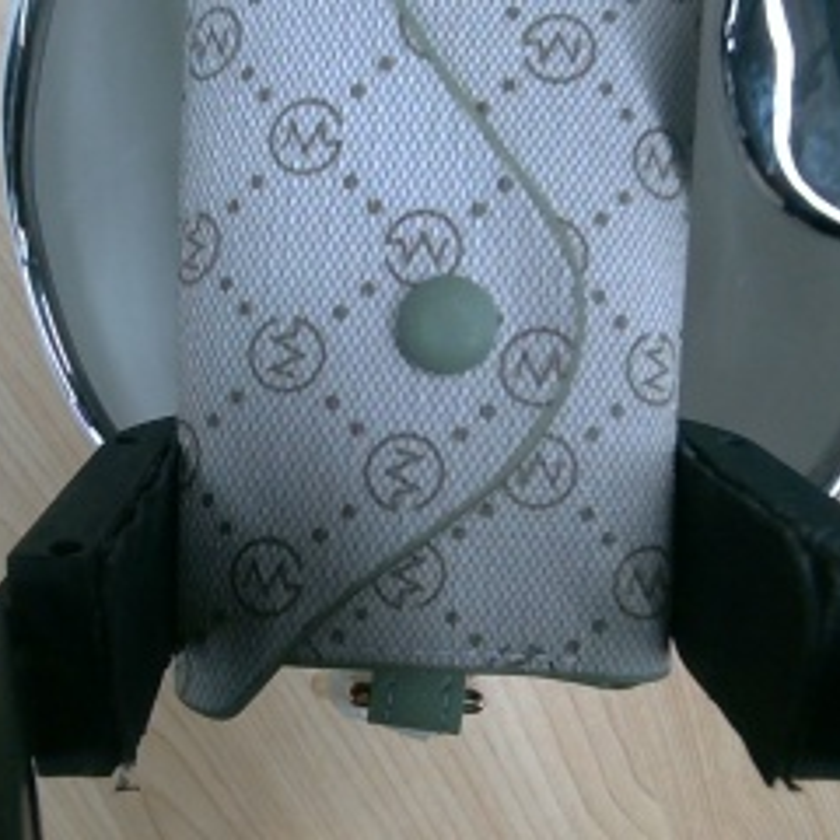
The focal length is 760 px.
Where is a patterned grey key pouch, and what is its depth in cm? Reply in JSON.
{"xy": [439, 208], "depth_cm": 8.1}
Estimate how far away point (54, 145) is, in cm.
10.4
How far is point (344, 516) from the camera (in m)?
0.084
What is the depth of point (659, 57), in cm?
8.0
